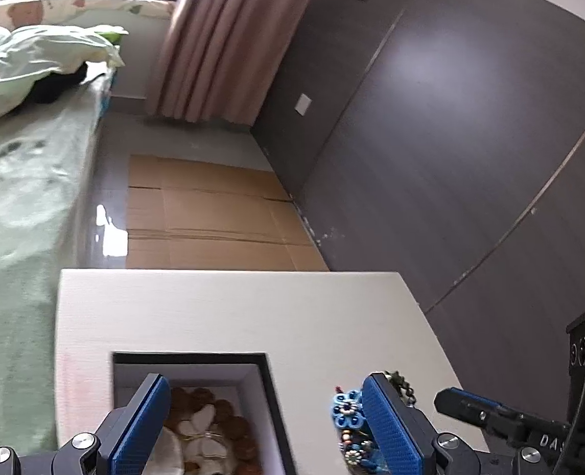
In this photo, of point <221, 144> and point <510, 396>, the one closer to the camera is point <510, 396>.
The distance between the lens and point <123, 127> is 1.31 m.
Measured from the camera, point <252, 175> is 1.42 m away.
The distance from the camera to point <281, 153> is 1.47 m.
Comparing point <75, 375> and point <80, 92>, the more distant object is point <80, 92>.
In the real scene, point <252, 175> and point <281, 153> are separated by 0.18 m, point to point.
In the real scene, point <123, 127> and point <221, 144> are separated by 0.51 m, point to point.
